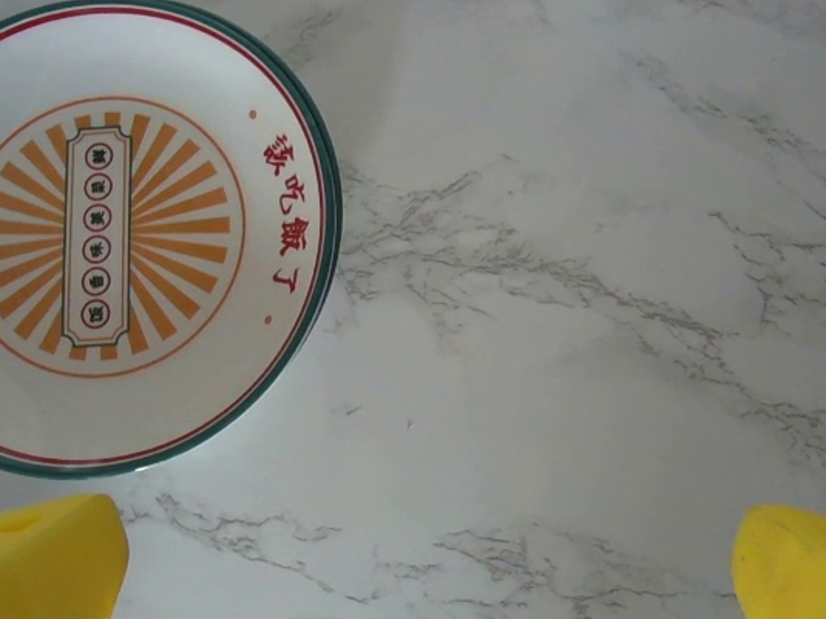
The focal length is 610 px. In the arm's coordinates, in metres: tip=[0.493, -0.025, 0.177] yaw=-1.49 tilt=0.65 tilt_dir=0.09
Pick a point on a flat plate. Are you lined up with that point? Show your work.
Flat plate: pixel (116, 233)
Where the gripper would land if lowered straight down: (433, 467)
Offset right in the image ≈ -0.137 m
Offset up in the image ≈ 0.097 m
Image right, in the arm's axes = (cos(yaw), sin(yaw)) = (cos(-1.49), sin(-1.49)) = (0.081, -0.997)
Image up, in the arm's axes = (-sin(yaw), cos(yaw)) = (0.997, 0.081)
Move = offset right × image right + offset up × image up = -0.137 × (0.081, -0.997) + 0.097 × (0.997, 0.081) = (0.086, 0.144) m
New position = tip + move = (0.493, -0.025) + (0.086, 0.144) = (0.579, 0.119) m
Length of the move = √(0.086² + 0.144²) = 0.168 m
Lined up (within 0.02 m)? 0.168 ≥ 0.02, so no
